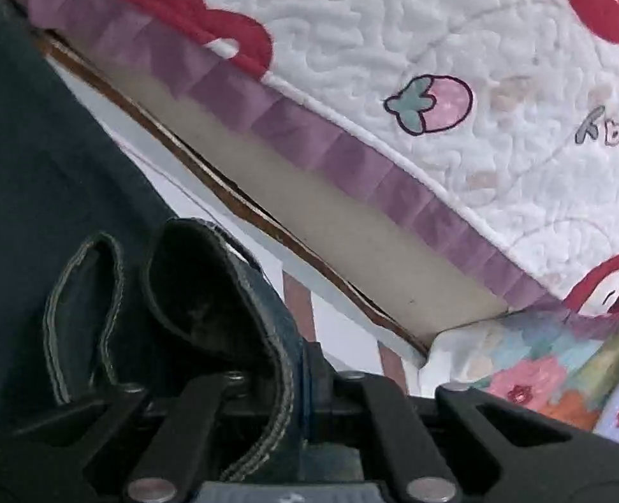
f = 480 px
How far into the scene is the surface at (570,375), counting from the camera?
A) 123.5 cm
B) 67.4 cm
B)
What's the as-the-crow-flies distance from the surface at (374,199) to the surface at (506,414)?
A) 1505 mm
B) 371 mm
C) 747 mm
B)
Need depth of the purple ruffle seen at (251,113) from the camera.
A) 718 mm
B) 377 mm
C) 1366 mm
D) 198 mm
B)
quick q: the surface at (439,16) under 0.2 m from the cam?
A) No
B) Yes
A)
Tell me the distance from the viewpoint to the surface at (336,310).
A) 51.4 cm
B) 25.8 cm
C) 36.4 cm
A)
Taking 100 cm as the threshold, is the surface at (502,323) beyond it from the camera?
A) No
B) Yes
A)
